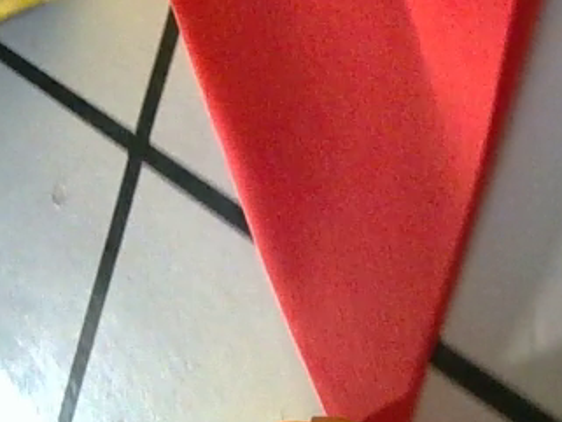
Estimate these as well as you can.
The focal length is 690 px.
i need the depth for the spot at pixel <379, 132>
8.6 cm from the camera.

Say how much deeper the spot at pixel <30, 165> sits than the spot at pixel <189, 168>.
My estimate is 2.8 cm.

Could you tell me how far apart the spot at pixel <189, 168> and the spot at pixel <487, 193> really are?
4.9 cm or so.

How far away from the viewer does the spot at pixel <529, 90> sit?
I'd estimate 7.5 cm.

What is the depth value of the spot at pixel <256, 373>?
Its depth is about 10.3 cm.

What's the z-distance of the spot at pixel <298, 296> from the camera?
Approximately 9.6 cm.

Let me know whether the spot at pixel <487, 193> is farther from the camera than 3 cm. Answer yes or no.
yes

